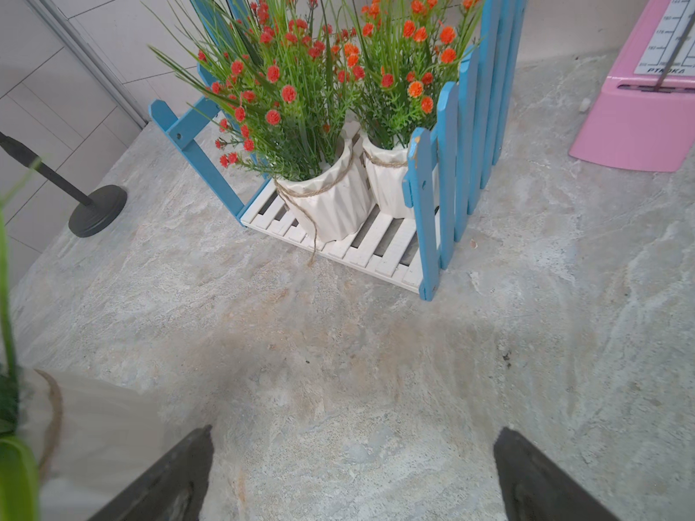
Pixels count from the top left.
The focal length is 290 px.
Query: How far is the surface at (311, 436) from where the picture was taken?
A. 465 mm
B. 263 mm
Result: B
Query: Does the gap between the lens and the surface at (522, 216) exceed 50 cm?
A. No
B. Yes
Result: A
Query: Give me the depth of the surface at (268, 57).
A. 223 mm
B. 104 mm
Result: A
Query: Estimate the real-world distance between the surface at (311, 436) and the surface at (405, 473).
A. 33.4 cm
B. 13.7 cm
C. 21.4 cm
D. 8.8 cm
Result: D
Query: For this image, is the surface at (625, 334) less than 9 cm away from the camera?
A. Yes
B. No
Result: B
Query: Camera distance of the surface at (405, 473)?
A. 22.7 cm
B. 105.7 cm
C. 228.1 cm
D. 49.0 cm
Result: A
